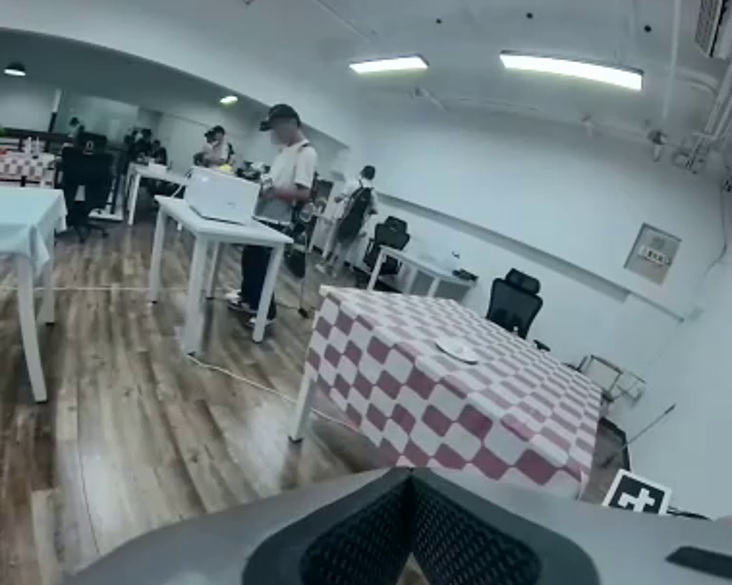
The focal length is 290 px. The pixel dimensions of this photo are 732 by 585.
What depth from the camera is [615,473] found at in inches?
62.26

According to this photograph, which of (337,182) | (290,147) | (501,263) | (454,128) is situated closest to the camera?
(290,147)

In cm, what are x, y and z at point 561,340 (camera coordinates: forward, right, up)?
(285.4, 220.8, -51.5)

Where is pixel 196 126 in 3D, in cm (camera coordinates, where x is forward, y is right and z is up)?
(436.2, -286.0, 279.7)

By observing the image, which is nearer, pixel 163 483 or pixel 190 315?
pixel 163 483

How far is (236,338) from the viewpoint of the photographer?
1927 mm

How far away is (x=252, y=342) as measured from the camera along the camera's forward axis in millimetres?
1951

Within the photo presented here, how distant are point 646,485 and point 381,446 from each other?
75.1cm

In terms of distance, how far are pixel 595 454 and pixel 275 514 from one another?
2.923 m

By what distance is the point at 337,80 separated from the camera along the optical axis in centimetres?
425.2

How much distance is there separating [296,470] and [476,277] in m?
3.174

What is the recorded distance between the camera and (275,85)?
376.7 centimetres

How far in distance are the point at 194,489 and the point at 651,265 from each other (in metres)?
4.006

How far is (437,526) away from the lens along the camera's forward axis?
0.078m

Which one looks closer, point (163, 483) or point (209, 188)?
point (163, 483)

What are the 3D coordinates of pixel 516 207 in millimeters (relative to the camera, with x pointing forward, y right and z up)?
(3248, 1800, 1077)

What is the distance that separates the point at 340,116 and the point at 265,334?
409.6 centimetres

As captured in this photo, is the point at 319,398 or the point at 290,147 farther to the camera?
the point at 290,147

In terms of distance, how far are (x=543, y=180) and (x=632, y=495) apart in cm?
373.9

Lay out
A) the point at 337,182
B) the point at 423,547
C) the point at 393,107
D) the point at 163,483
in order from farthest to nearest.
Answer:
1. the point at 337,182
2. the point at 393,107
3. the point at 163,483
4. the point at 423,547

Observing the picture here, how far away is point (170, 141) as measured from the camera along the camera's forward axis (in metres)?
4.207

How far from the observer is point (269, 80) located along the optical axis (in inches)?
144.99

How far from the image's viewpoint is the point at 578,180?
2.773 metres
